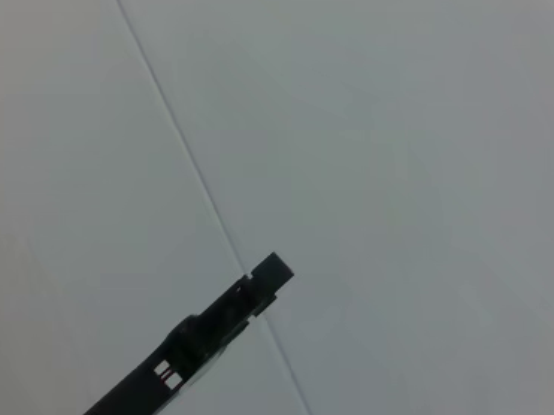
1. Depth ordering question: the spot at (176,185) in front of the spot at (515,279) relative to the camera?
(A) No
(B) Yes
(A)
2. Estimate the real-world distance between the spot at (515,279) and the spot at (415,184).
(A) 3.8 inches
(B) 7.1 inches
(A)
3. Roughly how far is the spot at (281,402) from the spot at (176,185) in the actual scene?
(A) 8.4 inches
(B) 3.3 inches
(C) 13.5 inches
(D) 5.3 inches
(A)
